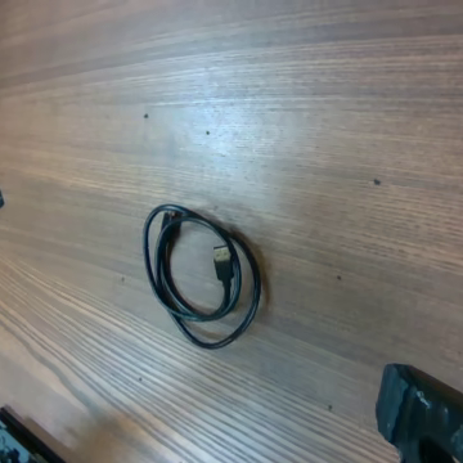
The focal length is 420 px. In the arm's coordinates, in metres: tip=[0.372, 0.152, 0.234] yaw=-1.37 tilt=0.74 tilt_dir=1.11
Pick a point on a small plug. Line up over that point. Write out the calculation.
Small plug: at (223, 263)
Going straight down, the gripper lands at: (393, 279)
Offset right in the image ≈ -0.125 m
Offset up in the image ≈ 0.007 m
Image right, in the arm's axes = (cos(yaw), sin(yaw)) = (cos(-1.37), sin(-1.37)) = (0.199, -0.980)
Image up, in the arm's axes = (-sin(yaw), cos(yaw)) = (0.980, 0.199)
Move = offset right · image right + offset up · image up = -0.125 · (0.199, -0.980) + 0.007 · (0.980, 0.199) = (-0.018, 0.124) m
New position = tip + move = (0.372, 0.152) + (-0.018, 0.124) = (0.354, 0.276) m
Length of the move = √((-0.018)² + 0.124²) = 0.125 m
Already lined up (within 0.02 m)? 0.125 ≥ 0.02, so no
